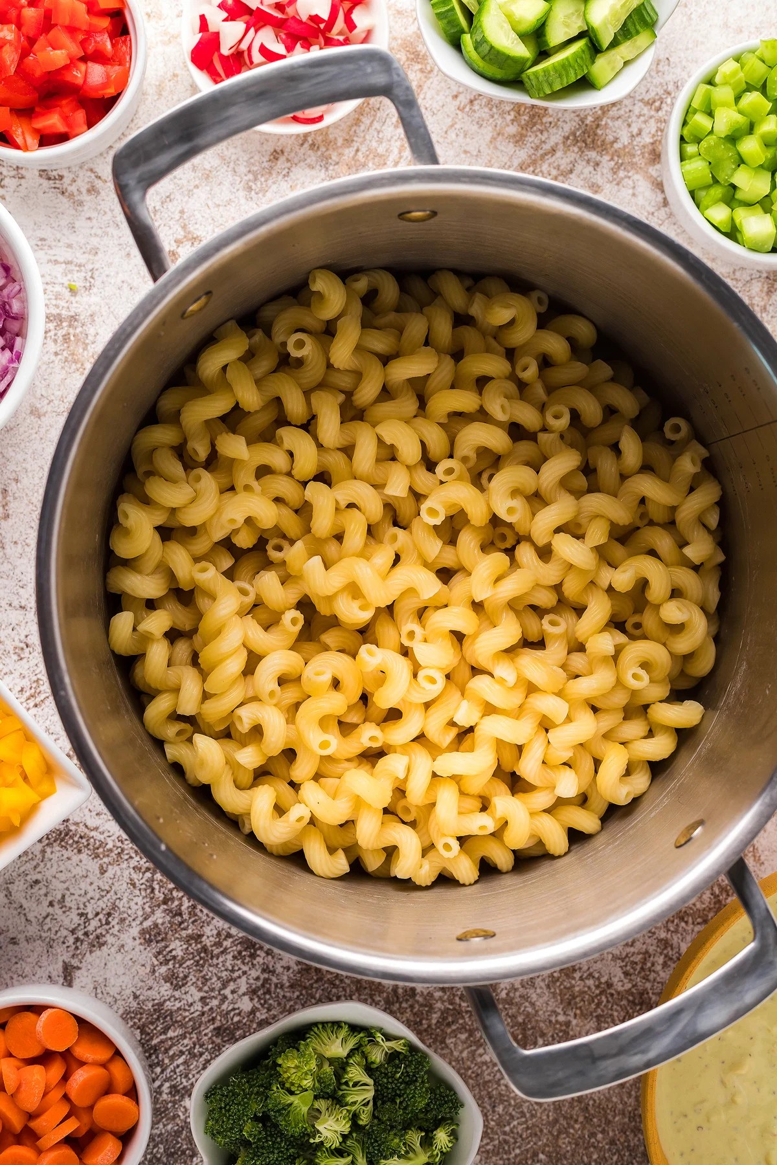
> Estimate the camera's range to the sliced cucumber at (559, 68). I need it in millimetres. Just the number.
503
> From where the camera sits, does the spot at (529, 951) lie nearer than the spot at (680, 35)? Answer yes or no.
Yes
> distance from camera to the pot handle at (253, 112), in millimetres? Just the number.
419
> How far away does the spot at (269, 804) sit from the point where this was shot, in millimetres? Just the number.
456
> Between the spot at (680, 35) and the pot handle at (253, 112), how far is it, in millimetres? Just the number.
220
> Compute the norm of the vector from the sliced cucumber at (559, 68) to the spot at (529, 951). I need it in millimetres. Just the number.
321
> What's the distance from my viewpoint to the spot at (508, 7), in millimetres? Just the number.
507
